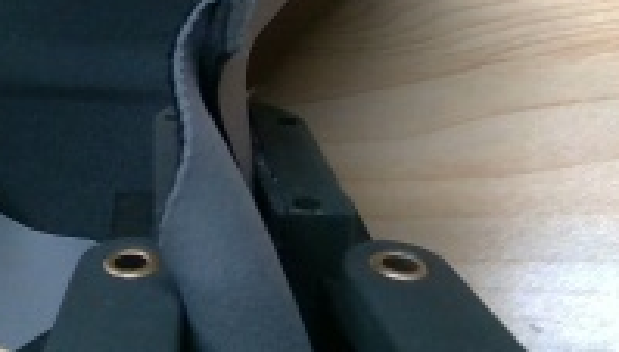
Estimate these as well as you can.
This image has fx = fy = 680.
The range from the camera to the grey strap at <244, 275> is 0.072 m.
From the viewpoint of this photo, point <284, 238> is 0.085 m away.
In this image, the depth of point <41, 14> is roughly 0.178 m.
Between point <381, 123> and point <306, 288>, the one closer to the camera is point <306, 288>.
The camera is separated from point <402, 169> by 0.167 m.
